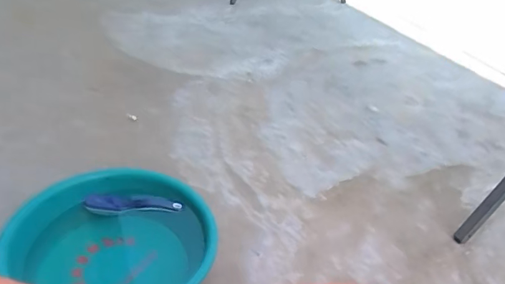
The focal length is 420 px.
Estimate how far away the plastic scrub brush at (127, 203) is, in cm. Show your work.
Edges: (83, 204), (182, 204)
Real size across the view ≈ 19.9 cm
Apparent size = 182 − 83 = 99 px
Distance = focal length × real size ÷ apparent size = 420 × 19.9 ÷ 99 = 84.4 cm
